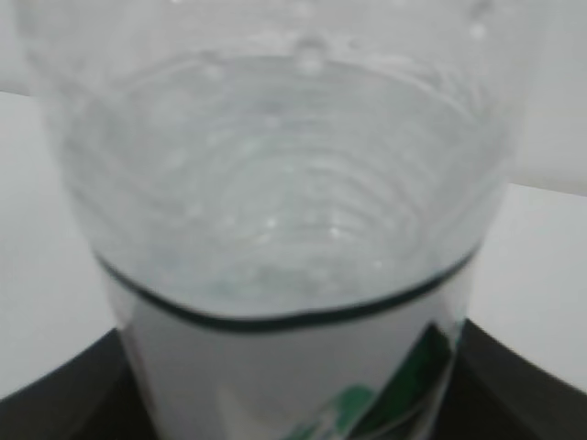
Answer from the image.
> distance camera the point at <490, 55>
In centimetres, please.
Approx. 32 centimetres
> How far does the point at <569, 283> lie from the point of view of this shot (centimetres)?
Approx. 28 centimetres
> Is the point at <553, 268> less than 21 centimetres from the camera? Reply YES or NO.
NO
